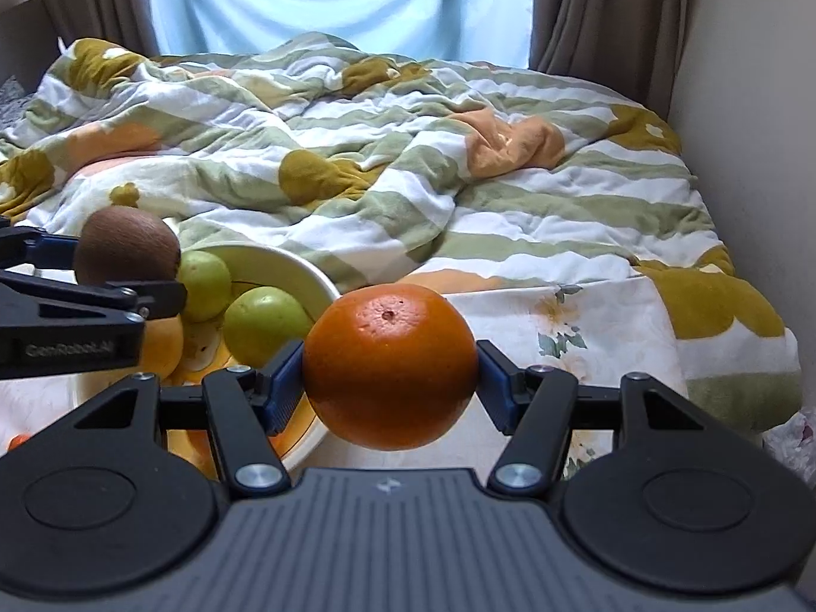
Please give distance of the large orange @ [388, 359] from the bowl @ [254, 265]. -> Approximately 22.3 cm.
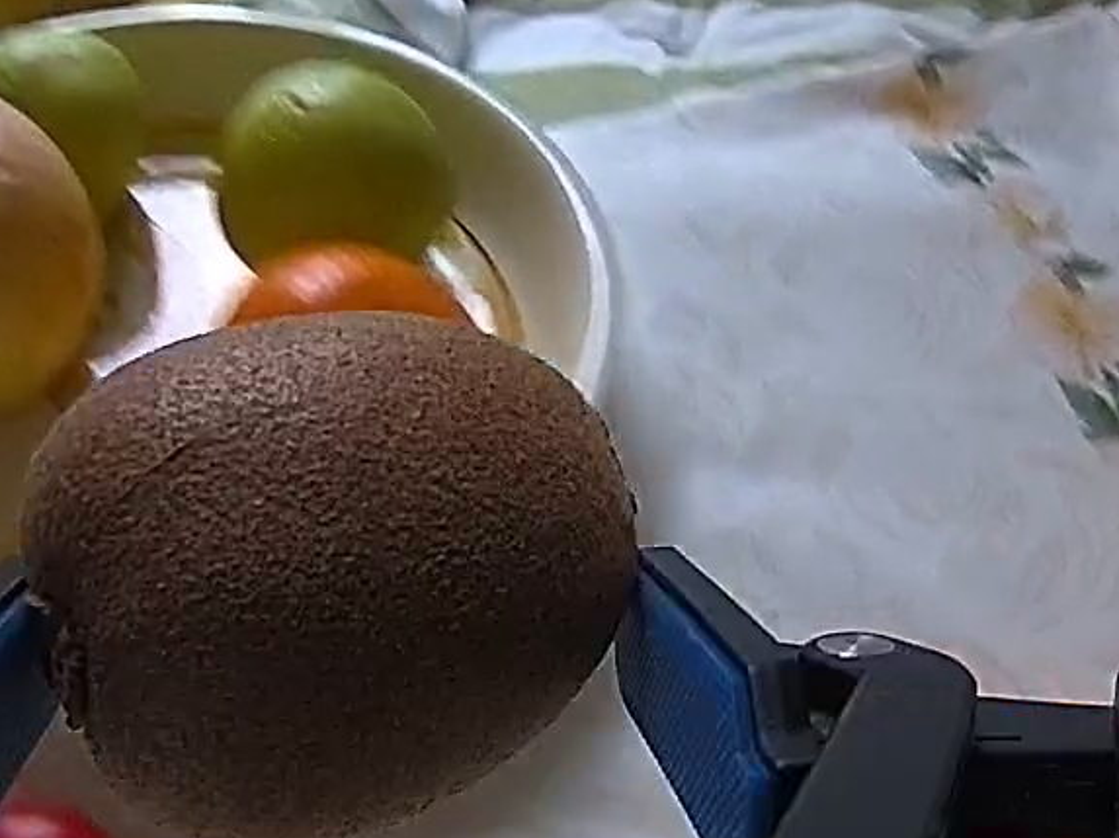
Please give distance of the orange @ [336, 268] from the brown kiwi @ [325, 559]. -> Approximately 16.5 cm.
